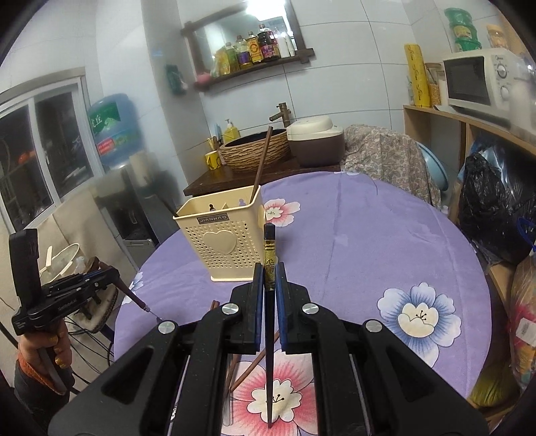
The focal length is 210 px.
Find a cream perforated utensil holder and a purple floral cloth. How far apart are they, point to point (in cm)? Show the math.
Cream perforated utensil holder: at (224, 235), depth ≈ 31.5 cm
Purple floral cloth: at (388, 258), depth ≈ 32.1 cm
Offset across the image ≈ 28.7 cm
Depth offset = 32.1 - 31.5 = 0.6 cm
Straight-line distance = √(offset across the image² + depth offset²) = √(28.7² + 0.6²) = 28.7 cm
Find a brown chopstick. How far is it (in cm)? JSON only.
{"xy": [254, 364], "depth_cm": 22.5}
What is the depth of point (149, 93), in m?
0.830
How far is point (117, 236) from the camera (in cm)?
104.3
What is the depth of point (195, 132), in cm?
116.2
